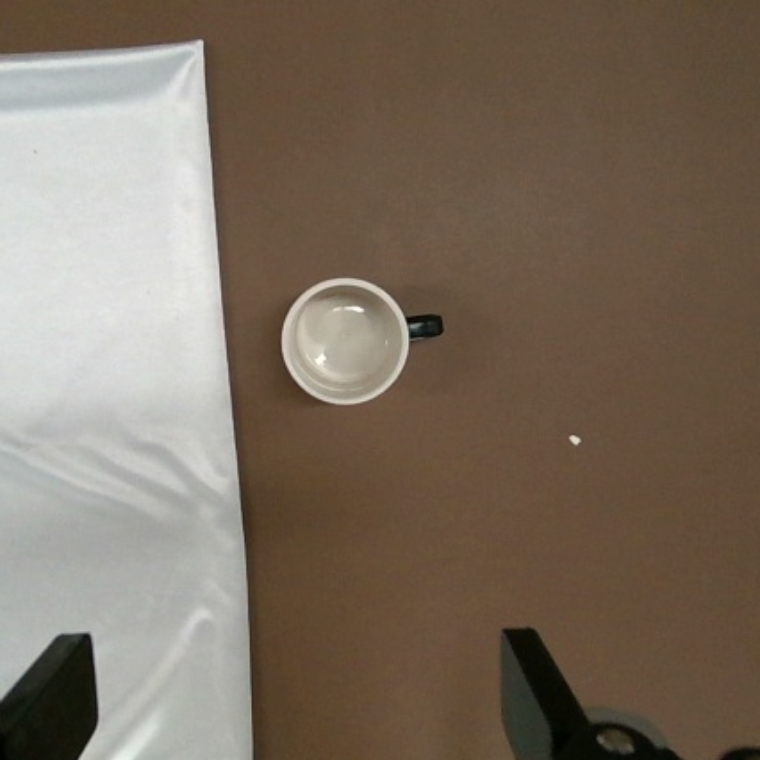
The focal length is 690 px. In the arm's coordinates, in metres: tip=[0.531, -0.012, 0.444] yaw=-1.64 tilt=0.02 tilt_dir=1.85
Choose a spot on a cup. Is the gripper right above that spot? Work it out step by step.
Cup: at (346, 334)
Spot straight below the gripper: (336, 396)
Offset right in the image ≈ 0.009 m
Offset up in the image ≈ 0.054 m
Image right, in the arm's axes = (cos(yaw), sin(yaw)) = (cos(-1.64), sin(-1.64)) = (-0.069, -0.998)
Image up, in the arm's axes = (-sin(yaw), cos(yaw)) = (0.998, -0.069)
Move = offset right * image right + offset up * image up = 0.009 * (-0.069, -0.998) + 0.054 * (0.998, -0.069) = (0.053, -0.013) m
New position = tip + move = (0.531, -0.012) + (0.053, -0.013) = (0.584, -0.025) m
Distance to move = sqrt(0.053^2 + (-0.013)^2) = 0.055 m
Lined up (within 0.02 m)? 0.055 >= 0.02, so no
